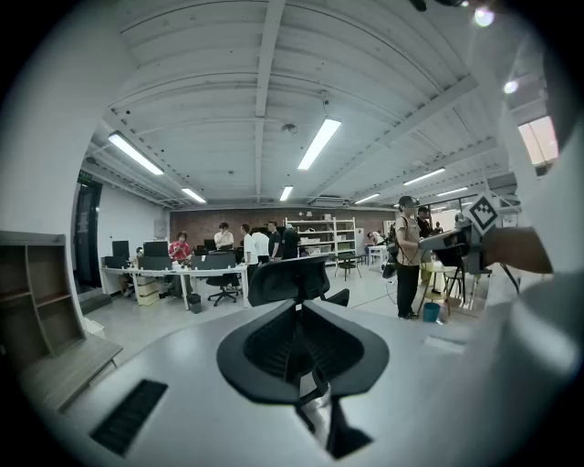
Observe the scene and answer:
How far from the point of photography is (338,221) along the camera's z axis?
5.22 metres

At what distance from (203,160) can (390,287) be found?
4989mm

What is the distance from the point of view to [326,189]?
428.0 centimetres

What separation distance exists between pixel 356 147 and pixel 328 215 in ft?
9.82

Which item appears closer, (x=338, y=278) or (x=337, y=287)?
(x=337, y=287)

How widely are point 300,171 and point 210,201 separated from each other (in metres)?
3.66

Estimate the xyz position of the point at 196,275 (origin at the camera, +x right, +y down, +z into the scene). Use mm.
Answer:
(-1732, 742, 2110)

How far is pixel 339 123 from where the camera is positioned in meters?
1.29

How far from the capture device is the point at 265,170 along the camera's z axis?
10.435 ft

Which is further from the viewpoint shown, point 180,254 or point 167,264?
point 180,254

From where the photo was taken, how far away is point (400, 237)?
1343 millimetres

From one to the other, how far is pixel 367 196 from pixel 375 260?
2527 mm

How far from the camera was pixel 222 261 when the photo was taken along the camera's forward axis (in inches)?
89.03

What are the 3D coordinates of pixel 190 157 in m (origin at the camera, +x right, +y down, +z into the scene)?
(-2.110, -1.557, 2.211)

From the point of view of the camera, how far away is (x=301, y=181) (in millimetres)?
4074

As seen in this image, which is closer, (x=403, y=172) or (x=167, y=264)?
(x=167, y=264)

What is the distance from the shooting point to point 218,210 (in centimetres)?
485.0

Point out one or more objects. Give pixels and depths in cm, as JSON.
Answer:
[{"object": "chair", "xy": [287, 278], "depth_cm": 46.2}]
